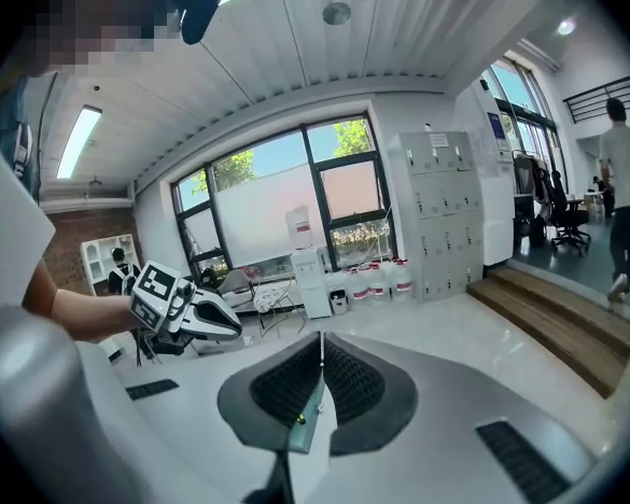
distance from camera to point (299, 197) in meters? 2.41 m
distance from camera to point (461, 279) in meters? 1.58 m
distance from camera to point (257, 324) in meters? 2.22 m
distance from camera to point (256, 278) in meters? 2.82 m
